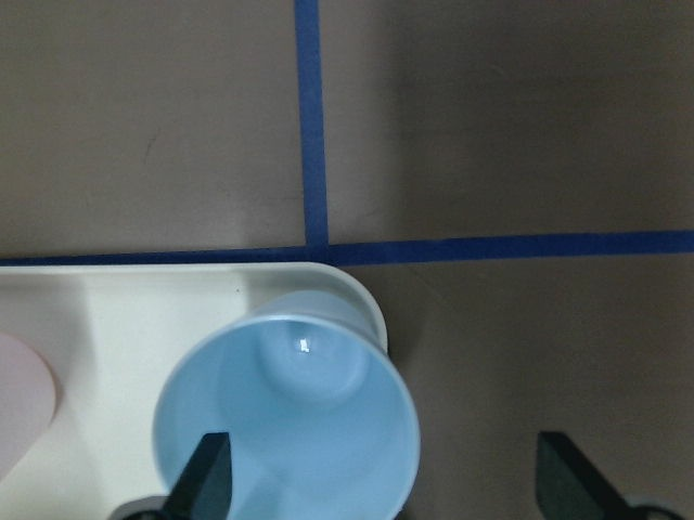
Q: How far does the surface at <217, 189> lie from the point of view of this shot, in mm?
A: 217mm, roughly.
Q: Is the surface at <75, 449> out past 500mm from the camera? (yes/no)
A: No.
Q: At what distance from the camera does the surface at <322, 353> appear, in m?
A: Roughly 0.225m from the viewpoint.
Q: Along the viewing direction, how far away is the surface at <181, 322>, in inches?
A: Roughly 8.8in.
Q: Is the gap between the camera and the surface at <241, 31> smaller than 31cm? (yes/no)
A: Yes.
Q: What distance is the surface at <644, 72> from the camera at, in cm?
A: Roughly 20.8cm.
